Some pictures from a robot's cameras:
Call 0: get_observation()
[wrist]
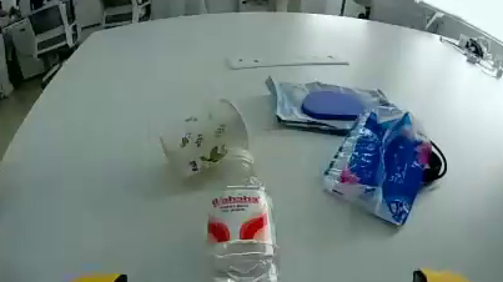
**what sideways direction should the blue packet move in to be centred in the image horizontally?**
left

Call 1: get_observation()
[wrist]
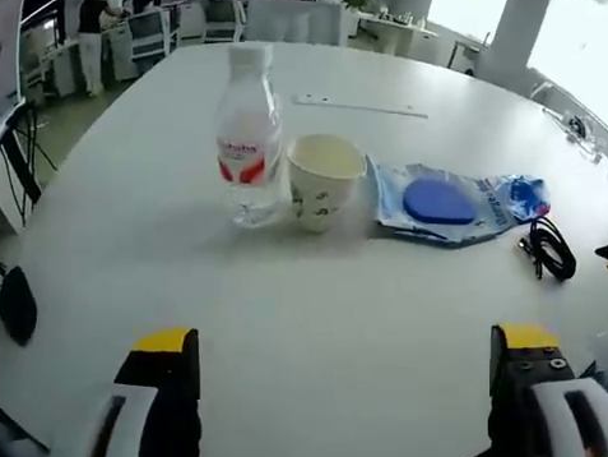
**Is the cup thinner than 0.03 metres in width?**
No

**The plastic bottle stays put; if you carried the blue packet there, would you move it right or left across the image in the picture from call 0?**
left

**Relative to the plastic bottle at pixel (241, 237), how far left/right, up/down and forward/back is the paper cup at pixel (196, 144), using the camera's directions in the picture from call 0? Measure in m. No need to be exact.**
left: 0.05, then up: 0.07, then forward: 0.08

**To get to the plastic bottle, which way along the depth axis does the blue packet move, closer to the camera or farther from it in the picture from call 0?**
closer

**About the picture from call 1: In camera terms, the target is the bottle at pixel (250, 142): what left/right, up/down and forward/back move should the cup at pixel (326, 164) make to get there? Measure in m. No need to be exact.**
left: 0.06, then up: 0.01, then back: 0.07

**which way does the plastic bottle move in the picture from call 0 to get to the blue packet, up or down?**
up

